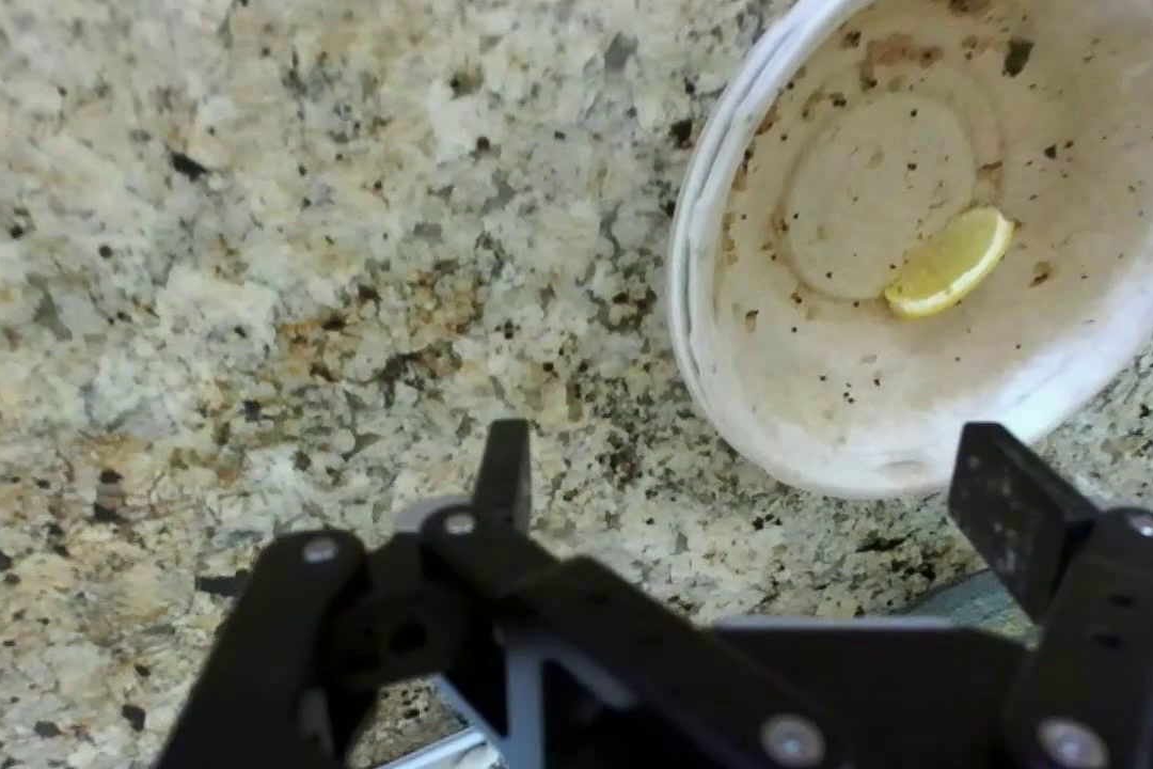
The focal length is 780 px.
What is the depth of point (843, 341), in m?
0.343
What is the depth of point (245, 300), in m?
0.286
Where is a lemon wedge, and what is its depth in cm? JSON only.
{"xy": [948, 264], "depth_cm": 32.3}
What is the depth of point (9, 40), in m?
0.233
